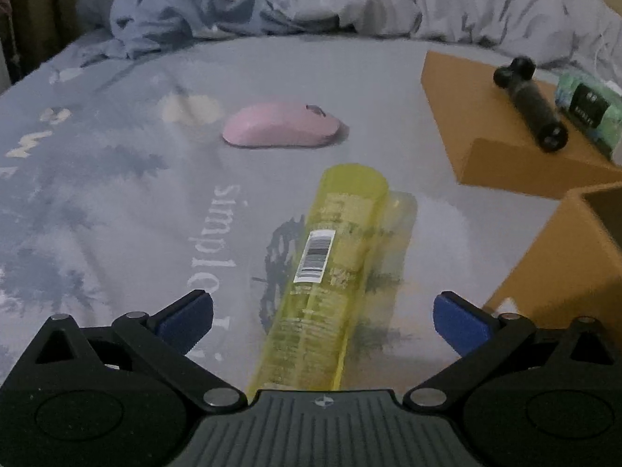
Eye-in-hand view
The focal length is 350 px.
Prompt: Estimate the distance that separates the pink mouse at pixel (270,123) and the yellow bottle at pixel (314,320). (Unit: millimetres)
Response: around 204 millimetres

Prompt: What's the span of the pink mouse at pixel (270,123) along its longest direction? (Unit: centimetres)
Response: around 11.0 centimetres

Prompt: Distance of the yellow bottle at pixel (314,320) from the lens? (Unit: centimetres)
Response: around 15.3 centimetres

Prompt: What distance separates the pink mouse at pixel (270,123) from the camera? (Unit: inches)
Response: around 12.0 inches

